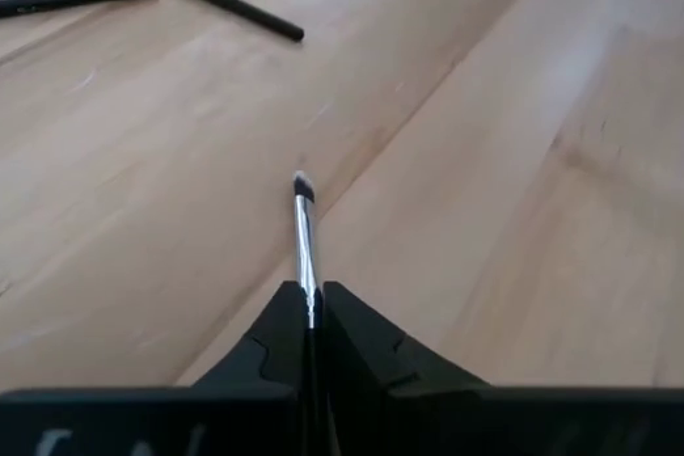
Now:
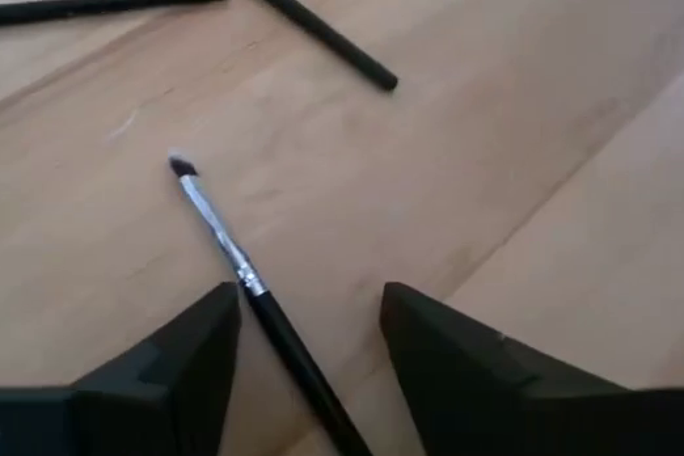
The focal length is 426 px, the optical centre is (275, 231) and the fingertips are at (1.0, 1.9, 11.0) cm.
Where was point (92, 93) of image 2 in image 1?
[51, 60]
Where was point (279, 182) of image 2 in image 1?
[221, 106]
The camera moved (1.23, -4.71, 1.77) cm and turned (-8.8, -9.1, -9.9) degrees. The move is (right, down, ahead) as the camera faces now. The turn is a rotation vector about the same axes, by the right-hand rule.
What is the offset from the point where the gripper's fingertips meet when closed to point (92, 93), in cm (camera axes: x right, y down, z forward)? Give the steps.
In image 1: (51, 60)
Lens distortion: small
Corrected for the turn = (51, 60) rotated by (8.8, 9.1, 9.9) degrees = (155, -39)
Parallax in y = -39 − 93 = -132 px
Pixels from centre = -39 − 231 = -270 px
Depth = (focal length × move down − pixels from centre × move ahead) ÷ parallax = (426 × (-4.71) − (-270) × 1.77) ÷ (-132) = (-2006.46 − (-477.9)) ÷ (-132) = -1528.56 ÷ (-132) = 11.6 cm
Right of the camera = (x − centre x) × depth ÷ focal length = (92 − 275) × 11.6 ÷ 426 = -5.0 cm
Down from the camera = (y − centre y) × depth ÷ focal length = (93 − 231) × 11.6 ÷ 426 = -3.8 cm
From the fingertips = (right, down, depth) − fingertips = (-5.0, -3.8, 11.6) − (1.0, 1.9, 11.0) = (-6.0, -5.7, 0.6) cm
Between the fingers? no
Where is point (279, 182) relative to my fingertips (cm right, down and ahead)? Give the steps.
In image 1: (221, 106)
Lens distortion: small
Corrected for the turn = (221, 106) rotated by (8.8, 9.1, 9.9) degrees = (317, 30)
Parallax in y = 30 − 182 = -152 px
Pixels from centre = 30 − 231 = -201 px
Depth = (focal length × move down − pixels from centre × move ahead) ÷ parallax = (426 × (-4.71) − (-201) × 1.77) ÷ (-152) = (-2006.46 − (-355.77)) ÷ (-152) = -1650.69 ÷ (-152) = 10.9 cm
Right of the camera = (x − centre x) × depth ÷ focal length = (279 − 275) × 10.9 ÷ 426 = 0.1 cm
Down from the camera = (y − centre y) × depth ÷ focal length = (182 − 231) × 10.9 ÷ 426 = -1.3 cm
From the fingertips = (right, down, depth) − fingertips = (0.1, -1.3, 10.9) − (1.0, 1.9, 11.0) = (-0.9, -3.2, -0.1) cm
Between the fingers? no
